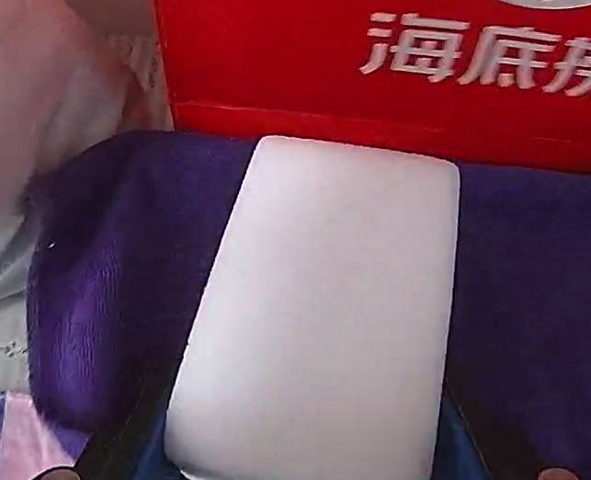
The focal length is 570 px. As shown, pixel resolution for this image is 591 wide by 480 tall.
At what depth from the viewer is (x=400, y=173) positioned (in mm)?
121

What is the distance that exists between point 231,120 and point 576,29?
126mm

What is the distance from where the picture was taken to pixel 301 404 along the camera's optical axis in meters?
0.102

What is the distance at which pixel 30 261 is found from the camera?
16.9 centimetres

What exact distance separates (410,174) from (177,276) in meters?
0.101

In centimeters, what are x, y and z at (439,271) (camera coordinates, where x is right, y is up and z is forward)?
(3.0, -0.7, 11.5)

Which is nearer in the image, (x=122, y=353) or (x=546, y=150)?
(x=122, y=353)

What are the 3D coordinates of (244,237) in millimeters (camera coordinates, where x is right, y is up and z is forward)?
(-10, 0, 114)

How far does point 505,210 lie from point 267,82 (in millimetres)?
108

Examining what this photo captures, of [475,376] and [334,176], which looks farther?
[475,376]

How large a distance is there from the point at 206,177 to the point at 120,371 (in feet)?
0.247

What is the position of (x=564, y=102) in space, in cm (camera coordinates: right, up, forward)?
(9.9, 5.0, 18.6)

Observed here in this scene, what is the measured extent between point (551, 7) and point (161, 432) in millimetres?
156

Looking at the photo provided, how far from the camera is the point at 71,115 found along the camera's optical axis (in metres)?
0.182

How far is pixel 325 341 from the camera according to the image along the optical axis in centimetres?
10.6

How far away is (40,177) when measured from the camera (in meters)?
0.174

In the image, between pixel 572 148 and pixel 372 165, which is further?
pixel 572 148

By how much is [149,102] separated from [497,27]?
139mm

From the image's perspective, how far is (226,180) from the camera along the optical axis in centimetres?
20.2

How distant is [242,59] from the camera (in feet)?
0.582

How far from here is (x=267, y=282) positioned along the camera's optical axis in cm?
11.0

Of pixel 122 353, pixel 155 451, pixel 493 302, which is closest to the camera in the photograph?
pixel 155 451

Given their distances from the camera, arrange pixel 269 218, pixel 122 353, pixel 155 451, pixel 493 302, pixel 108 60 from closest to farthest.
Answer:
pixel 155 451
pixel 269 218
pixel 122 353
pixel 108 60
pixel 493 302
